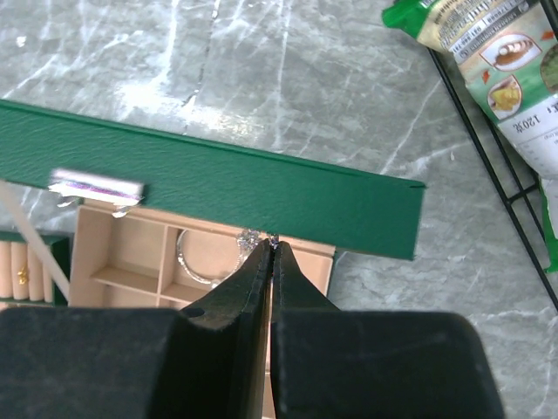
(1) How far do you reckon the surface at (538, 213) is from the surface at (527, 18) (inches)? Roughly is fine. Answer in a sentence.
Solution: The surface at (538, 213) and the surface at (527, 18) sit about 7 inches from each other.
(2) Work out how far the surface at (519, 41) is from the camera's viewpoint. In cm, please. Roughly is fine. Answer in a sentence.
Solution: In this image, the depth of the surface at (519, 41) is roughly 22 centimetres.
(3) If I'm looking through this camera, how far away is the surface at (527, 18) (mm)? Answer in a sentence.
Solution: Seen from the camera, the surface at (527, 18) lies at a depth of 220 millimetres.
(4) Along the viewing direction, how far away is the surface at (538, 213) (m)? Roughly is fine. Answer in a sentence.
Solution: The distance from the camera to the surface at (538, 213) is 0.33 metres.
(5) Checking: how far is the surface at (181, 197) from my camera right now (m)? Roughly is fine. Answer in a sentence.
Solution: From where the picture was taken, the surface at (181, 197) is about 0.12 metres away.
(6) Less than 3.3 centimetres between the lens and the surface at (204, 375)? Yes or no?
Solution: No
